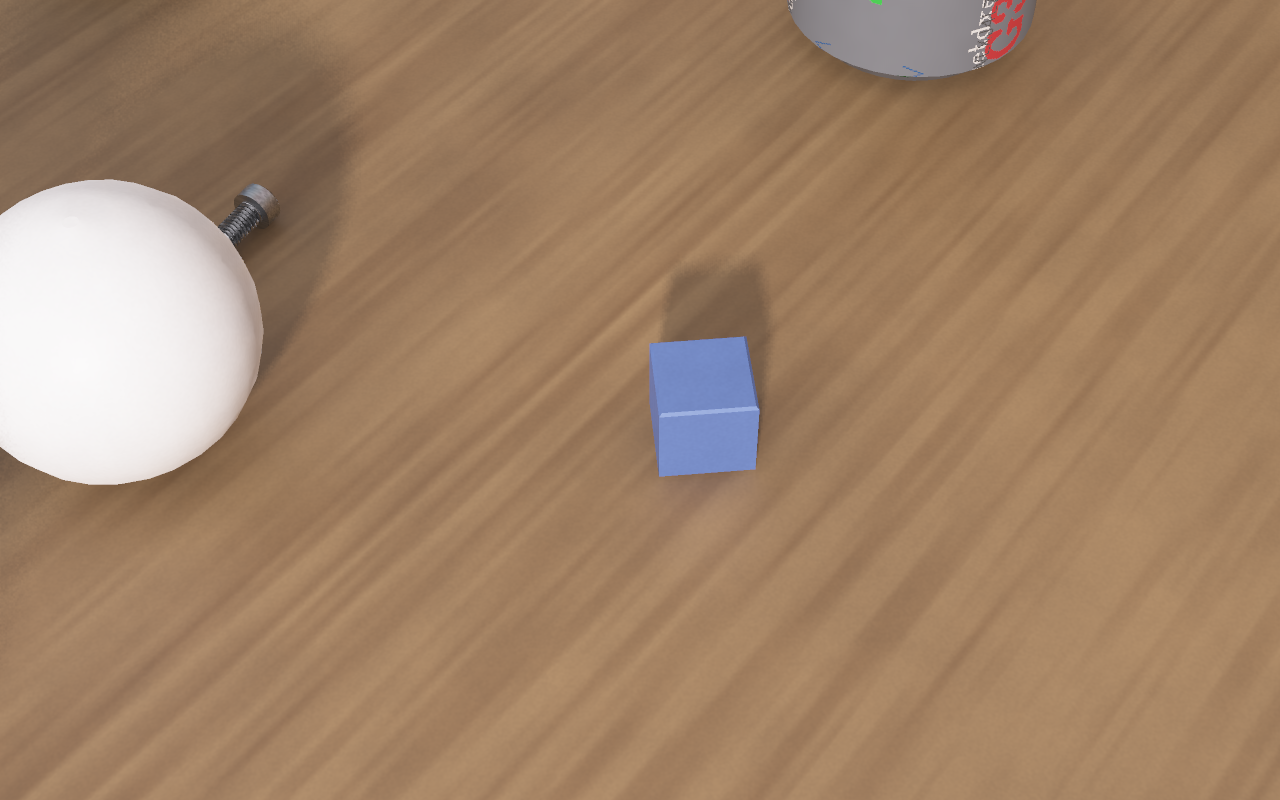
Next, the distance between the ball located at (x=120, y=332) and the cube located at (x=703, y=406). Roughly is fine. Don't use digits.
eleven centimetres
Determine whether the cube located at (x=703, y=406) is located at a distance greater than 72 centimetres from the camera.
no
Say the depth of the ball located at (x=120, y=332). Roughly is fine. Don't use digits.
thirty-one centimetres
